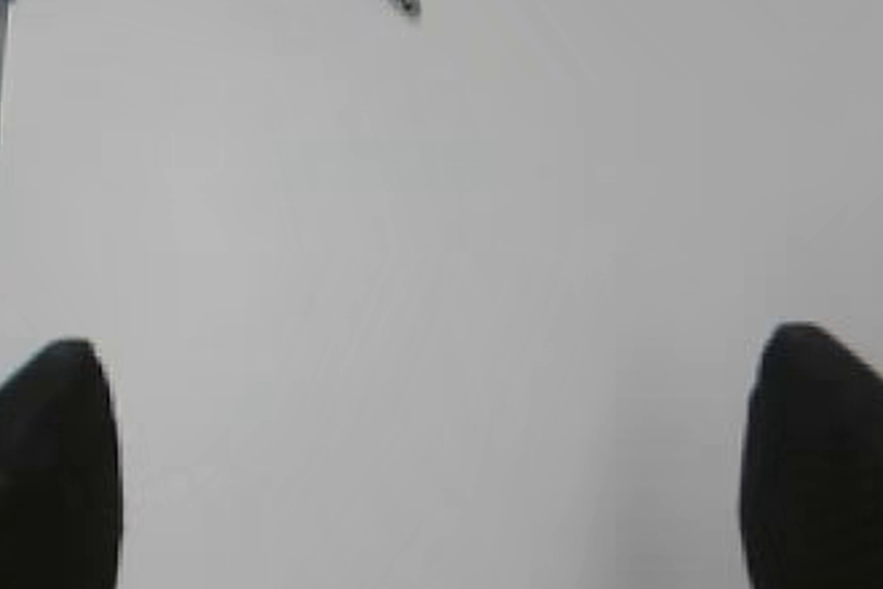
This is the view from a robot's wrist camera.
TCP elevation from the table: 199mm
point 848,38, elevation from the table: 0mm
